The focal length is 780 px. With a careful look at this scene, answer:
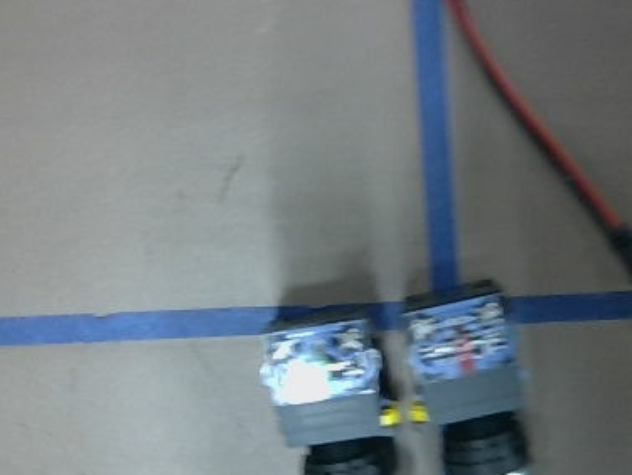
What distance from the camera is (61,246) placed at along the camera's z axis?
0.278m

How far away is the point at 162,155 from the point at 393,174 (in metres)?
0.078

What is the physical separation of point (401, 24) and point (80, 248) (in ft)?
0.434

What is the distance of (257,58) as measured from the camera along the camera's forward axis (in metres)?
0.267

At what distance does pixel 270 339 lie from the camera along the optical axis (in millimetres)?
249

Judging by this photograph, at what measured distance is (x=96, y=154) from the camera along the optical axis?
0.274m

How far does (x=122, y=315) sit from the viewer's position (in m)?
0.279

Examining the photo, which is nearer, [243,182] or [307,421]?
[307,421]

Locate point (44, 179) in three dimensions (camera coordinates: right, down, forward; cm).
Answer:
(-9.0, -1.9, 27.7)

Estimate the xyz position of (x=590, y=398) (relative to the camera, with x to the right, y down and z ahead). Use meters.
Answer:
(0.098, 0.057, 0.267)

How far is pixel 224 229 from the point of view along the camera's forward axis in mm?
273

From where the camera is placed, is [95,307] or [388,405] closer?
[388,405]

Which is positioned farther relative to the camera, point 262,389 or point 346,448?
point 262,389

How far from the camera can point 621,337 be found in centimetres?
26.4

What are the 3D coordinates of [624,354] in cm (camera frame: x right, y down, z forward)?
(10.9, 4.1, 26.5)

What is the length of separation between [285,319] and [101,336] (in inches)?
2.51

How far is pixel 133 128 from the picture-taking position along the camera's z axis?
0.272 metres

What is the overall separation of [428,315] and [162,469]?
4.54 inches

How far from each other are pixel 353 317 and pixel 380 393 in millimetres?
26

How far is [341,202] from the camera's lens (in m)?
0.269
